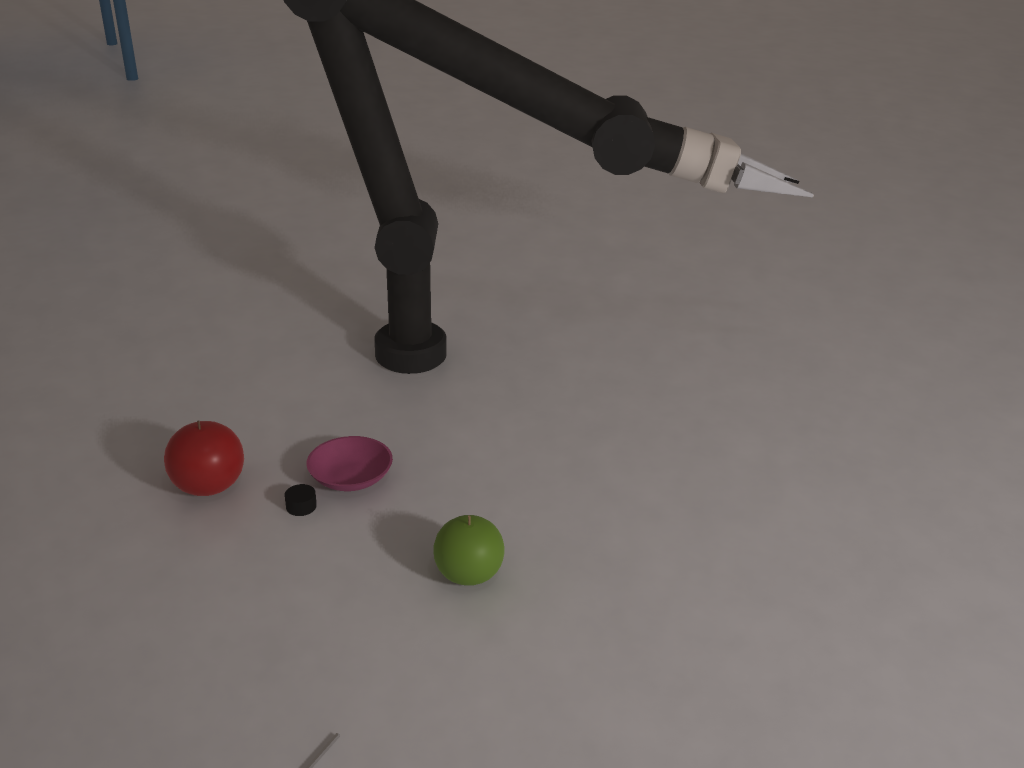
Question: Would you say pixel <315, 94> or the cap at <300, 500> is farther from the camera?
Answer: Pixel <315, 94> is deeper.

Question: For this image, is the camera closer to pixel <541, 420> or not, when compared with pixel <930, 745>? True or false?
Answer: False.

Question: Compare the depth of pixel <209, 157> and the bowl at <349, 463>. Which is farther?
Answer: It's pixel <209, 157>.

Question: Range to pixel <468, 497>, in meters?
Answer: Somewhere near 1.14 m.

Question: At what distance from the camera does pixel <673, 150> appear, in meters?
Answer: About 1.22 m from the camera.

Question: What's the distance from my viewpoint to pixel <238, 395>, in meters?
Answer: I'd say 1.30 m.

